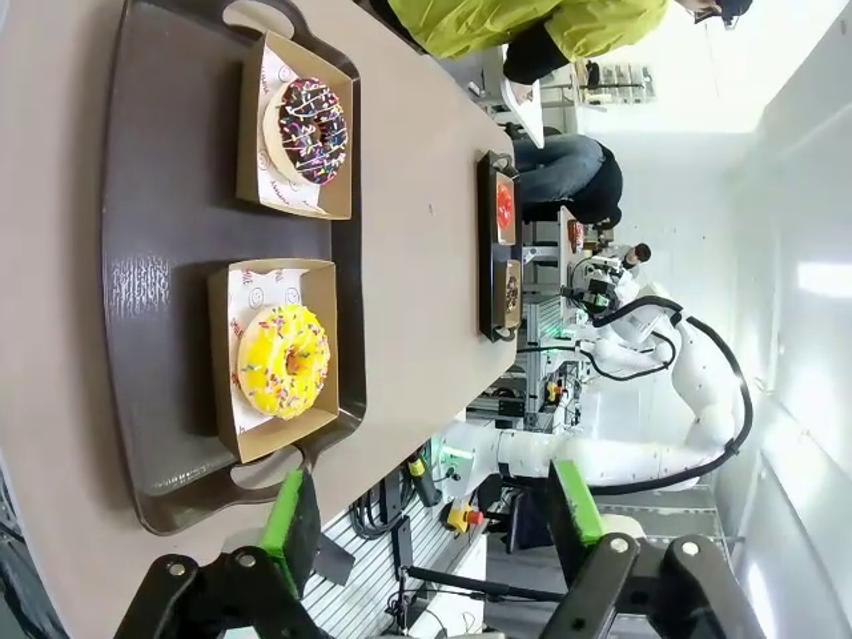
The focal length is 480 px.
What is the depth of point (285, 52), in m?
0.356
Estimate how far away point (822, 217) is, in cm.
261.3
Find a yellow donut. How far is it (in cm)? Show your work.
Location: (282, 361)
Endpoints: (282, 305), (282, 418)
Span in pixels = 418 - 305 = 113 px
True span: about 9.1 cm
Depth = focal length * true span / span in pixels = 480 * 9.1 / 113 = 38.7 cm
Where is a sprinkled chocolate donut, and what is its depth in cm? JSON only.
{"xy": [313, 129], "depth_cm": 36.8}
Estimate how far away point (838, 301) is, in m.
2.407
